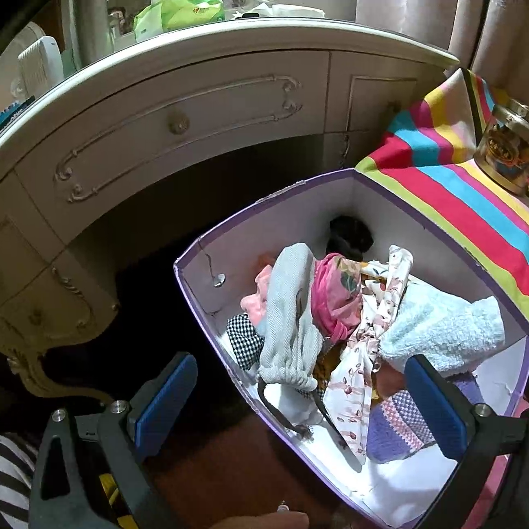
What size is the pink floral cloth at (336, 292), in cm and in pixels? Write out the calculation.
Real span ≈ 7.5 cm
Edges: (336, 253), (336, 342)
Span in pixels = 342 - 253 = 89 px
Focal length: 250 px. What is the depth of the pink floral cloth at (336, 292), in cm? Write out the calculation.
Distance from the camera = focal length · real span / span in pixels = 250 · 7.5 / 89 = 21.1 cm
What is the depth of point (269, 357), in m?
0.18
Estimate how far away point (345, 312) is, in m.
0.21
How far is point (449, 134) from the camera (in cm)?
33.3
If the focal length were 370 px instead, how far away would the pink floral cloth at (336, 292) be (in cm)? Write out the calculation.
Distance from the camera = focal length · real span / span in pixels = 370 · 7.5 / 89 = 31.2 cm
